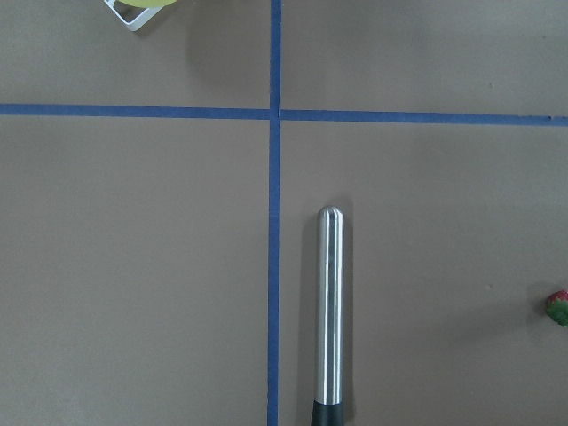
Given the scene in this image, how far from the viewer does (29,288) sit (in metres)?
0.367

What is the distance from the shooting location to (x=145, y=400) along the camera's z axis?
1.224 feet

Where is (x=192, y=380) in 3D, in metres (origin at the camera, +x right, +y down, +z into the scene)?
(-0.084, 0.150, 0.376)

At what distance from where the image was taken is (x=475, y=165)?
0.392m

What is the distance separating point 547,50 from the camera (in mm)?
396

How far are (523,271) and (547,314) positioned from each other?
4.9cm

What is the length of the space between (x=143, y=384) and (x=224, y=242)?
147 mm

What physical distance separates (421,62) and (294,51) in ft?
0.394

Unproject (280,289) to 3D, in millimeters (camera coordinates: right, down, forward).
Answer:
(-3, 68, 381)

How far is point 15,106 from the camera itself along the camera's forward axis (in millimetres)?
366

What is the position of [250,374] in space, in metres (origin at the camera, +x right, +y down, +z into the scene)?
(-0.031, 0.146, 0.379)

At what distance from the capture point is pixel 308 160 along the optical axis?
38.2 cm

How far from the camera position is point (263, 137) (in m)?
0.379

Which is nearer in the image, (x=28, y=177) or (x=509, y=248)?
(x=28, y=177)

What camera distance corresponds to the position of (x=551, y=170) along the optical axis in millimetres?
397

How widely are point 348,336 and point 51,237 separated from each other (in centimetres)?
28.4

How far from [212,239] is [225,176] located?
5.9 cm

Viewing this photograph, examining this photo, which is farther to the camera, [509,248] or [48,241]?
[509,248]

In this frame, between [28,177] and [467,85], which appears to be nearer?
[28,177]

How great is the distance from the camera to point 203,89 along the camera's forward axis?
0.376 m

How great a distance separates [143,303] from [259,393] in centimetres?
13.5
